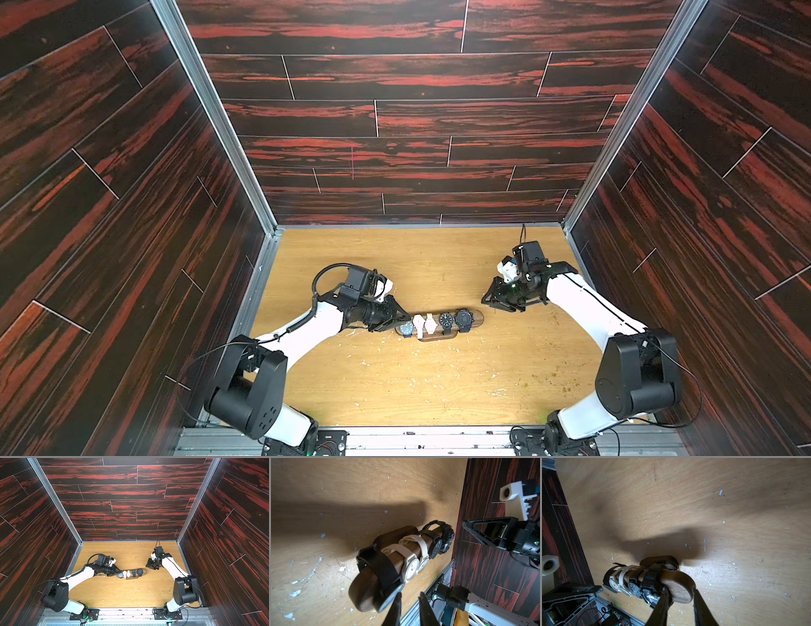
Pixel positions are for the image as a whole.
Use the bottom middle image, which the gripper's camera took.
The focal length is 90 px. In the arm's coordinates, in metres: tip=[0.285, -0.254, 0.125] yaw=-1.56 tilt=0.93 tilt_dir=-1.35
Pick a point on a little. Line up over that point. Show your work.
Little: at (410, 570)
Going straight down, the gripper lands at: (397, 588)
Offset right in the image ≈ 0.029 m
Offset up in the image ≈ 0.006 m
Image right, in the arm's axes = (cos(yaw), sin(yaw)) = (cos(-1.56), sin(-1.56)) = (0.011, -1.000)
Image up, in the arm's axes = (-sin(yaw), cos(yaw)) = (1.000, 0.011)
Move = offset right × image right + offset up × image up = 0.029 × (0.011, -1.000) + 0.006 × (1.000, 0.011) = (0.006, -0.029) m
Target = tip + move = (0.285, -0.254) + (0.006, -0.029) = (0.291, -0.283) m
Length of the move = √(0.006² + (-0.029)²) = 0.030 m
Lined up before the move (within 0.02 m)? 0.030 ≥ 0.02, so no
